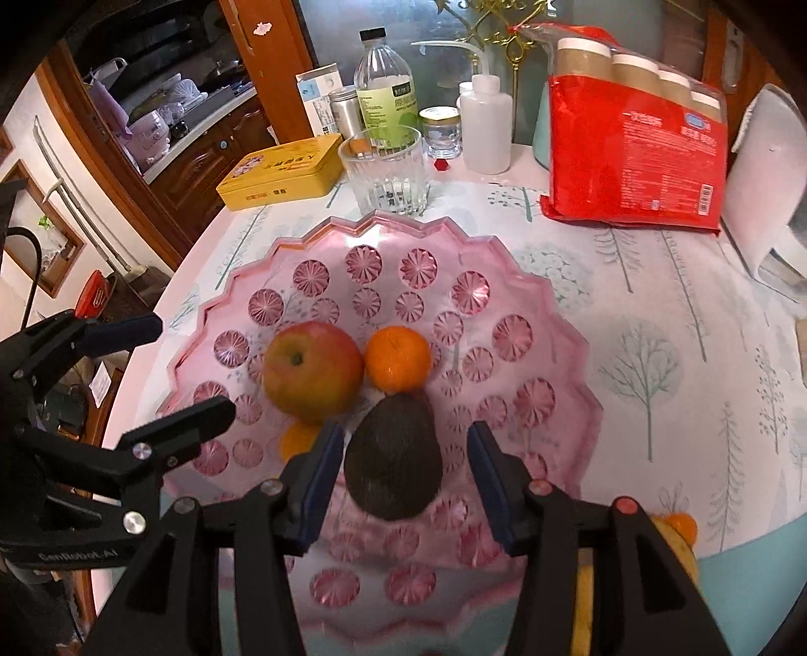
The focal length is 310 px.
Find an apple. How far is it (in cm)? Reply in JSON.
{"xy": [312, 363], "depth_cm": 17.9}
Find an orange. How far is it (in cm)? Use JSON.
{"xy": [396, 353], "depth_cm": 19.1}
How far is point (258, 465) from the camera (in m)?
0.191
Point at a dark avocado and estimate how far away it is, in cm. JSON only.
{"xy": [393, 461], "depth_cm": 14.9}
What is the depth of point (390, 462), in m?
0.148
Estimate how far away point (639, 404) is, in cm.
18.8
